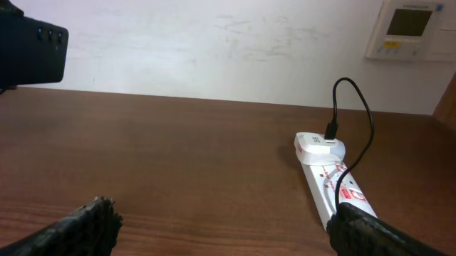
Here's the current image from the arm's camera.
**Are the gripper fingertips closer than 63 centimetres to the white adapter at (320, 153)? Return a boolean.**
True

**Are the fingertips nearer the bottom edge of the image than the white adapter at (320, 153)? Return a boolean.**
True

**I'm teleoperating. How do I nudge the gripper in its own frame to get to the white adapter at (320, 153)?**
14.2 centimetres right; 11.0 centimetres down; 22.9 centimetres forward

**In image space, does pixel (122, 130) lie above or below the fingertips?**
Above

